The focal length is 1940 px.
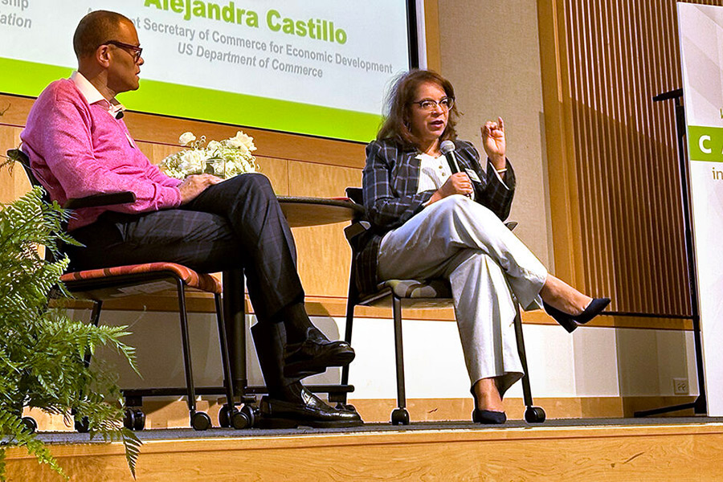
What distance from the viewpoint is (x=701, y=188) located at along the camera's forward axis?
812cm

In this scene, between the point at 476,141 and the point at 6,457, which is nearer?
the point at 6,457

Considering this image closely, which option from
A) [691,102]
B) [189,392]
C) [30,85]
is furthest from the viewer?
[691,102]

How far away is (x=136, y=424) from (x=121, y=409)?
7.89 ft

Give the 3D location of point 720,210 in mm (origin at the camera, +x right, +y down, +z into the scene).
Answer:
(1519, -131, 8187)

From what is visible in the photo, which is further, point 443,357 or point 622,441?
point 443,357

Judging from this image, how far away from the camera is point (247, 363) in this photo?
696 centimetres

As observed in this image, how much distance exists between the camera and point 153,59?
7262 mm

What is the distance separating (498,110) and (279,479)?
228 inches

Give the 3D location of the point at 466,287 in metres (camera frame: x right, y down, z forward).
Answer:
(0.29, 0.13, 5.34)

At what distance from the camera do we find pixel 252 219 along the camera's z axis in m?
4.69

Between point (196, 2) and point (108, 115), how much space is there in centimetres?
239

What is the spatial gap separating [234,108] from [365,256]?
73.6 inches

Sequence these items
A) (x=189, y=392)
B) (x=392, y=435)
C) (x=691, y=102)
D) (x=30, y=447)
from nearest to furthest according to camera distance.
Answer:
(x=30, y=447) → (x=392, y=435) → (x=189, y=392) → (x=691, y=102)

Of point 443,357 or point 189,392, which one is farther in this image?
point 443,357

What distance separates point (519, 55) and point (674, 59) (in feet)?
4.23

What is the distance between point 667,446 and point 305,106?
12.3 feet

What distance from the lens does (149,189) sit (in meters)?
4.83

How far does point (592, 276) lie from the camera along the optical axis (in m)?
9.23

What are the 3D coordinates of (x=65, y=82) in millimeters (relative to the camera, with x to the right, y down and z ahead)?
(-776, -416, 5082)

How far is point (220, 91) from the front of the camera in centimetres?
754

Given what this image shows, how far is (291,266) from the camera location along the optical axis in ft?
15.1

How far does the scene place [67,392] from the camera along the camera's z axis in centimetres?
272
